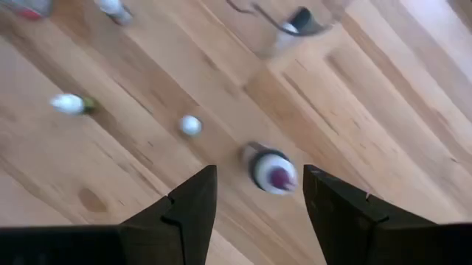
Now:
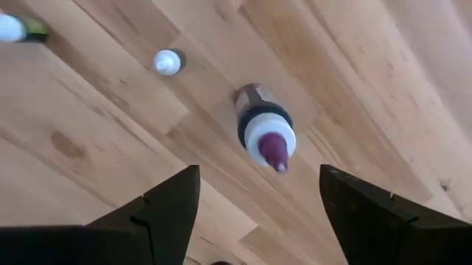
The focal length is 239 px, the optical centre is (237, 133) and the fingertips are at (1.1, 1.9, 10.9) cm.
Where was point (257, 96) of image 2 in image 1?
[261, 146]
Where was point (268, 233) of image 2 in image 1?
out of view
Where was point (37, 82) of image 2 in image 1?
[78, 145]
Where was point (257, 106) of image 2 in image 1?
[263, 151]
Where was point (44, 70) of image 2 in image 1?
[86, 135]
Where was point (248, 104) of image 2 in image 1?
[255, 152]
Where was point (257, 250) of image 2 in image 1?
out of view
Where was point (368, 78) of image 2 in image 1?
[341, 132]
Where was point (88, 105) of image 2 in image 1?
[117, 163]
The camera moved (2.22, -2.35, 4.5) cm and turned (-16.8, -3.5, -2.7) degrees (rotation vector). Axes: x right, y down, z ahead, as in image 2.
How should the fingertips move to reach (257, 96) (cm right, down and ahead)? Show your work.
Match in image 1: (261, 146)
Lens distortion: small
Corrected for the turn = (261, 146) rotated by (16.8, 3.5, 2.7) degrees = (278, 76)
Disparity in x = 278 - 257 = 21 px
Pixels from centre = 278 - 237 = 41 px
Depth = (focal length × move right - pixels from centre × move ahead) / disparity = (239 × 2.22 - 41 × 4.5) / 21 = (530.58 - 184.5) / 21 = 346.08 / 21 = 16.5 cm
Right of the camera = (x - centre x) × depth / focal length = (257 - 237) × 16.5 / 239 = 1.4 cm
Down from the camera = (y - centre y) × depth / focal length = (96 - 133) × 16.5 / 239 = -2.6 cm
From the fingertips = (right, down, depth) - fingertips = (1.4, -2.6, 16.5) - (1.1, 1.9, 10.9) = (0.3, -4.5, 5.6) cm
Is that point where the fingertips would close? no
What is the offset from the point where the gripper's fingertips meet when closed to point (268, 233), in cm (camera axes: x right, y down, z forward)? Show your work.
Match in image 1: out of view, so can't triangulate
Depth ≈ 27.2 cm
Right of the camera = (x - centre x) × depth / focal length = (268 - 237) × 27.2 / 239 = 3.5 cm
Down from the camera = (y - centre y) × depth / focal length = (233 - 133) × 27.2 / 239 = 11.4 cm
From the fingertips = (right, down, depth) - fingertips = (3.5, 11.4, 27.2) - (1.1, 1.9, 10.9) = (2.4, 9.5, 16.3) cm
Is that point where the fingertips would close? no
